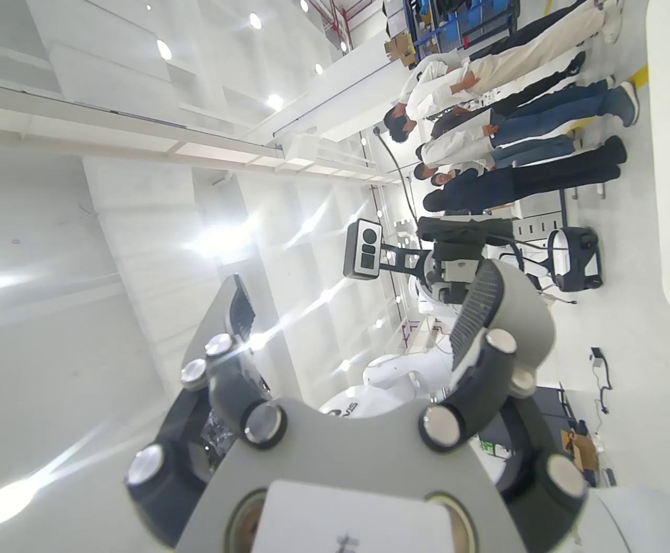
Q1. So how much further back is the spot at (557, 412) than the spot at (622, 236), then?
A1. 2.42 m

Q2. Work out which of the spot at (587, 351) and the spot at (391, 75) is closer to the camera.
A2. the spot at (587, 351)

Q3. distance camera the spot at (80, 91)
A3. 3.08 m

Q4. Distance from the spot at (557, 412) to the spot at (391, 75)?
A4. 7.09 m

